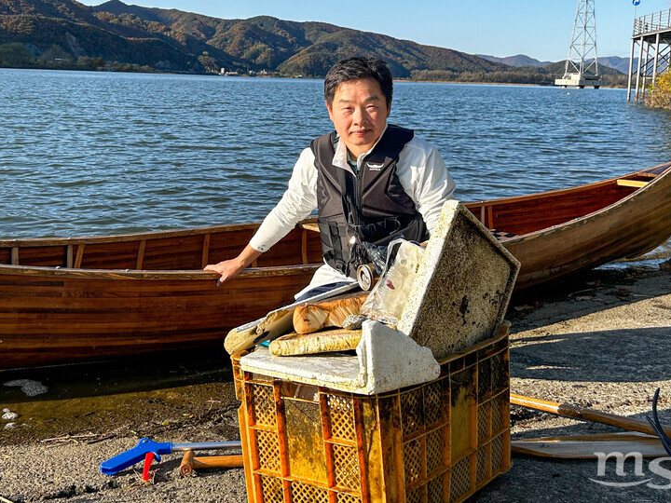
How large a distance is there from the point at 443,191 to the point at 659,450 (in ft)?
5.85

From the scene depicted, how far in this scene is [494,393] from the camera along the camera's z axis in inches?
123

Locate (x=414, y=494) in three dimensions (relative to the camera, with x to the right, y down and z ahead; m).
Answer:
(0.32, 0.97, 2.74)

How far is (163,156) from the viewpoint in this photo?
22002mm

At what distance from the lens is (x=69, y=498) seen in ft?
11.8

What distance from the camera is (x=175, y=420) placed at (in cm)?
495

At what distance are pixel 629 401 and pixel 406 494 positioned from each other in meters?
2.42

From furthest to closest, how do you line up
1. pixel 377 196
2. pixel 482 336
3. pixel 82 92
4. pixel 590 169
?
pixel 82 92 > pixel 590 169 > pixel 377 196 > pixel 482 336

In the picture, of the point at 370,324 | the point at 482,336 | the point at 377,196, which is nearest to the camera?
the point at 370,324

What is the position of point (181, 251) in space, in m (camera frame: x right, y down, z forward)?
(-1.64, 0.00, 7.37)

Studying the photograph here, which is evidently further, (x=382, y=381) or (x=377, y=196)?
(x=377, y=196)

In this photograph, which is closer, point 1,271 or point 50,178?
point 1,271

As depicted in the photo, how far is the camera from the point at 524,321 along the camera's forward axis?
6.98 m

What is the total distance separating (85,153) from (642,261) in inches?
693

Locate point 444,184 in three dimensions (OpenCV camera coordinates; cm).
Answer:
(56, -34, 352)

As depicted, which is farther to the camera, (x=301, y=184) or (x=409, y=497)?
(x=301, y=184)

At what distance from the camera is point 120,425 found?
16.2 ft

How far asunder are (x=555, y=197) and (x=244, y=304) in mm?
5553

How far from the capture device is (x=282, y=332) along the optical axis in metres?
3.14

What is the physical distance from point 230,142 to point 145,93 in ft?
140

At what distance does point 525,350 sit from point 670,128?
3037 centimetres

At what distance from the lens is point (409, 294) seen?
8.95 ft

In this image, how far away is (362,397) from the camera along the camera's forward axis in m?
2.52
